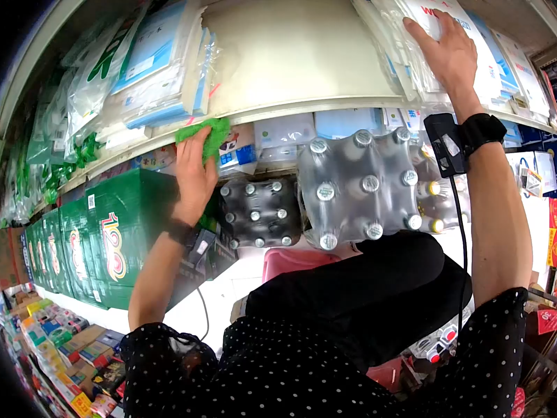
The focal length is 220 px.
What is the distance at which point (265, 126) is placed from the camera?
23.68 inches

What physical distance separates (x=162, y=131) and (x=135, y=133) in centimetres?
5.6

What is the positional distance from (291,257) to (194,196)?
0.520 meters

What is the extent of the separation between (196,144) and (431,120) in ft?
1.069

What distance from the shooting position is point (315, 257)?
30.76 inches

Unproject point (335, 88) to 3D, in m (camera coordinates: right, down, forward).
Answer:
(0.095, -0.216, 0.330)

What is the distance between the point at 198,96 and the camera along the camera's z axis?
1.032ft

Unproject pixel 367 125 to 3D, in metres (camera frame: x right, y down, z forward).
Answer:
(0.275, -0.267, 0.603)

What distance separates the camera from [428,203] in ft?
1.160

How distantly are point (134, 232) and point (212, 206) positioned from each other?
0.334 meters

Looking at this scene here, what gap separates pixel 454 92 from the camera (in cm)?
15.8

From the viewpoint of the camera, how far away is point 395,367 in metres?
0.526

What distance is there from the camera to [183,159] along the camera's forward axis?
0.325 meters

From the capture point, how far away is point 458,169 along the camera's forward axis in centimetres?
15.6

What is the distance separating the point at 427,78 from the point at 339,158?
0.219 m

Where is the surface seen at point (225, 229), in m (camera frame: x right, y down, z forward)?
(-0.188, 0.070, 0.735)

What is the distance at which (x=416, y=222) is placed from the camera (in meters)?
0.291

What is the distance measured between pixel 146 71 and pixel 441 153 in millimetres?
403
